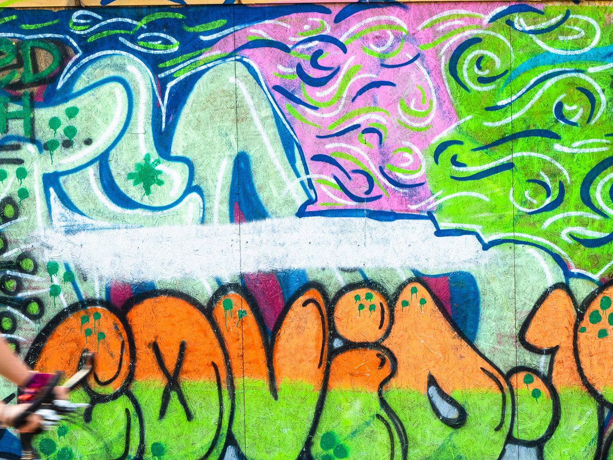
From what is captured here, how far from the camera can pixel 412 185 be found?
17.3ft

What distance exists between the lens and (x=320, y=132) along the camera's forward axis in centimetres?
527

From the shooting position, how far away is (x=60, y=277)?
17.2ft

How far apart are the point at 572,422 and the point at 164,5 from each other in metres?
3.09

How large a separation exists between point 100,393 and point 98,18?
79.4 inches

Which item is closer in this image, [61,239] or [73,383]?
[73,383]

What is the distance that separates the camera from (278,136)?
17.3 feet

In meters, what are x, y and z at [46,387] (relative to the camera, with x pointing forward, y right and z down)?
(2.56, -0.69, 0.42)

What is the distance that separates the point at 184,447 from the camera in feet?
17.2

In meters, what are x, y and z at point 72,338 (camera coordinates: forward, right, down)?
(5.25, -1.27, 0.59)

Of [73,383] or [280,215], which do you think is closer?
[73,383]

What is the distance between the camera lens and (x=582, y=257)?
17.1 feet

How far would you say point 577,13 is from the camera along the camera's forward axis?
5241mm

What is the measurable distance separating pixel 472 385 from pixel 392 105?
155 cm

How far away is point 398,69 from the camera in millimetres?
5282

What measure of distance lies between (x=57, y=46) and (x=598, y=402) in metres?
3.45

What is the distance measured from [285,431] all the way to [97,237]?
146cm

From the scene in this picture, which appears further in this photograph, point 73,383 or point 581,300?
point 581,300

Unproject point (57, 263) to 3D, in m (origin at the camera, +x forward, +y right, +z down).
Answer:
(5.26, -1.35, 0.18)

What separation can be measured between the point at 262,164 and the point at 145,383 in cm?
134

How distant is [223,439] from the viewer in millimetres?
5242
